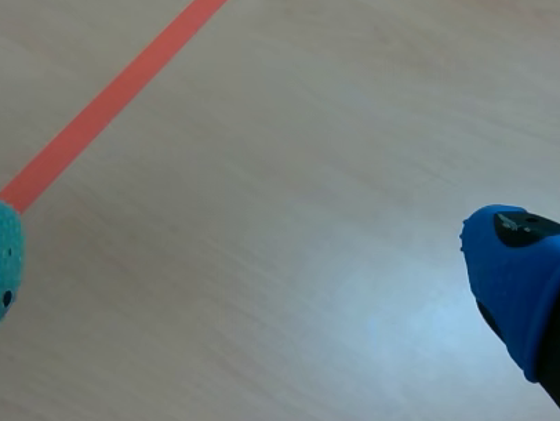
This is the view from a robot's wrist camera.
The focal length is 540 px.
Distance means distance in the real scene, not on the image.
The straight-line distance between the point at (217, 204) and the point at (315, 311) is nine centimetres.
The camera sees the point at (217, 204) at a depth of thirty-two centimetres.
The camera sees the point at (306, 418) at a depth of twenty-seven centimetres.
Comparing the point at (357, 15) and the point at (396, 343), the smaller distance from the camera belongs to the point at (396, 343).
